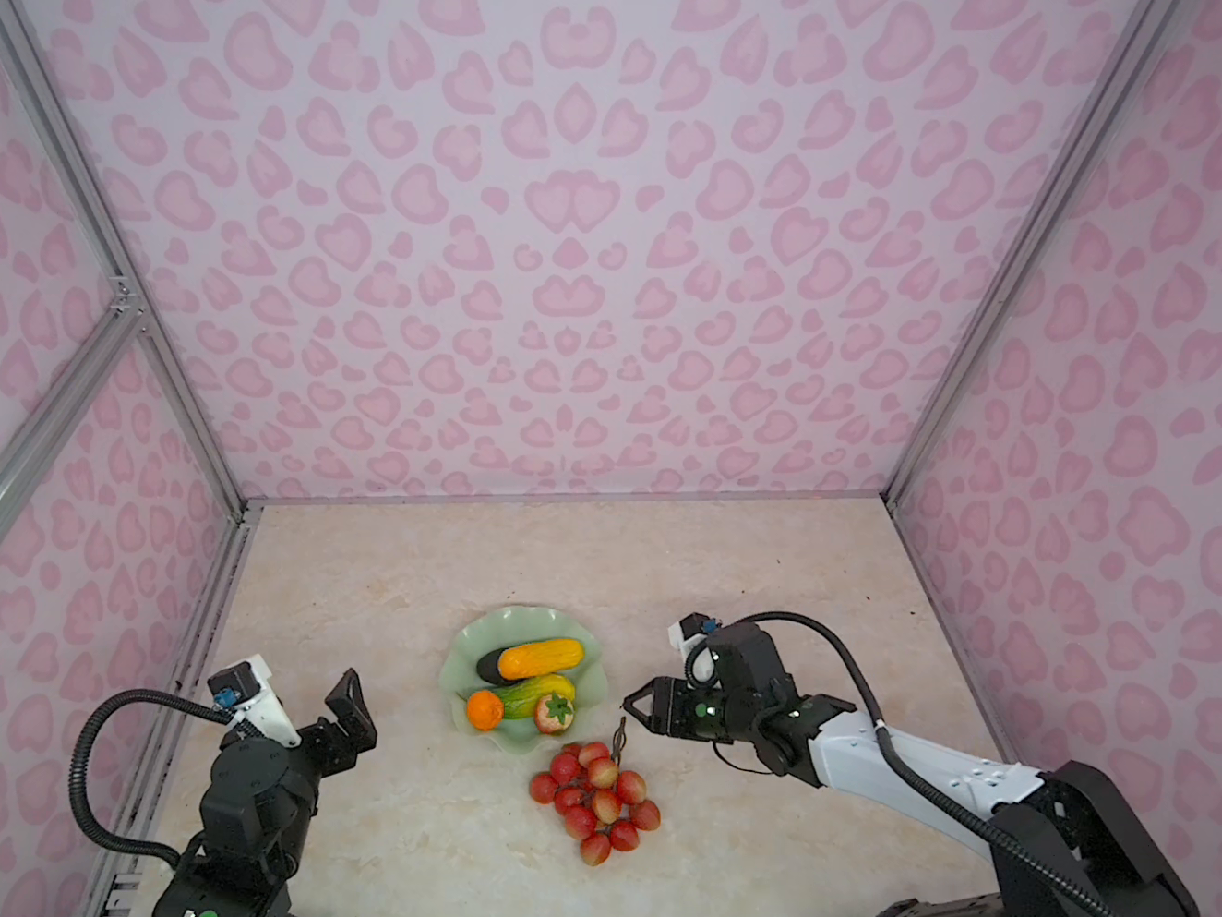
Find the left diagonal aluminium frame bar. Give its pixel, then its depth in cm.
(122, 319), 90.4 cm
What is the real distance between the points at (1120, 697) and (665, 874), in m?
0.58
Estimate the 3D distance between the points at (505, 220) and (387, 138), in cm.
17.1
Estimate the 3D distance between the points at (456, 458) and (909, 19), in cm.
81.8
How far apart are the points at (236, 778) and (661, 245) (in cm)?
82.6
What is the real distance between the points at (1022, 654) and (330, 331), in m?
1.09
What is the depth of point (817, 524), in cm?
120.7
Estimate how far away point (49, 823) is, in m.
0.81
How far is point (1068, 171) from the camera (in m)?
0.83
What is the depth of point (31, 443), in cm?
74.5
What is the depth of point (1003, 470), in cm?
100.8
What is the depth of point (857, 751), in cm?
58.8
